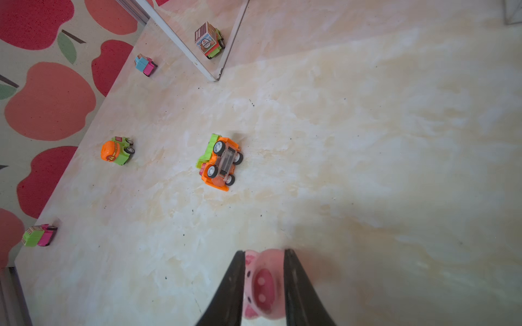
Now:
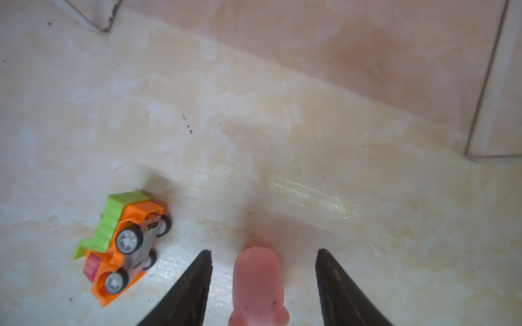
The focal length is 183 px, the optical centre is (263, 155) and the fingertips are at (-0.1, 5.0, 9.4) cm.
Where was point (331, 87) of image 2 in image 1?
[339, 45]
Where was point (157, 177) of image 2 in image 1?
[236, 134]
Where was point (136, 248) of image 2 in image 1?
[221, 151]
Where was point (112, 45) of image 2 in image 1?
[220, 84]
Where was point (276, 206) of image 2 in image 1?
[309, 128]
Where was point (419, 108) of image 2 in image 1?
[425, 20]
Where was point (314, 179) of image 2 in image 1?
[337, 102]
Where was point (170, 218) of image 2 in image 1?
[242, 154]
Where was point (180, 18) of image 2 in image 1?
[248, 59]
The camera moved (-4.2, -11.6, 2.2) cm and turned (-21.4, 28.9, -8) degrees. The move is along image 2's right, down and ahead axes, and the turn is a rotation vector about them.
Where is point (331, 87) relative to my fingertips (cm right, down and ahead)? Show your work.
In image 1: (339, 45)
Lens distortion: small
Corrected for the turn = (339, 45) rotated by (21.4, -28.9, 8) degrees = (274, -49)
Disparity in y = -49 - 87 = -136 px
Pixels from centre = -49 - 155 = -204 px
Depth = (focal length × move down - pixels from centre × move ahead) / disparity = (183 × (-11.6) - (-204) × 2.2) / (-136) = (-2122.8 - (-448.8)) / (-136) = -1674 / (-136) = 12.3 cm
Right of the camera ≈ 4.5 cm
Down from the camera ≈ -4.3 cm
Offset = (right, down, depth) - fingertips = (4.5, -4.3, 12.3) - (-0.1, 5.0, 9.4) = (4.6, -9.3, 2.9) cm
If I closed now, would that point be between the fingertips? no
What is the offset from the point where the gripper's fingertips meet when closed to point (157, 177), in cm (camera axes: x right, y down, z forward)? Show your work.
In image 1: (236, 134)
Lens distortion: small
Corrected for the turn = (236, 134) rotated by (21.4, -28.9, 8) degrees = (120, 26)
Disparity in y = 26 - 177 = -151 px
Pixels from centre = 26 - 155 = -129 px
Depth = (focal length × move down - pixels from centre × move ahead) / disparity = (183 × (-11.6) - (-129) × 2.2) / (-151) = (-2122.8 - (-283.8)) / (-151) = -1839 / (-151) = 12.2 cm
Right of the camera = (x - centre x) × depth / focal length = (157 - 263) × 12.2 / 183 = -7.1 cm
Down from the camera = (y - centre y) × depth / focal length = (177 - 155) × 12.2 / 183 = 1.5 cm
Offset = (right, down, depth) - fingertips = (-7.1, 1.5, 12.2) - (-0.1, 5.0, 9.4) = (-7.0, -3.5, 2.8) cm
If I closed now, would that point be between the fingertips? no
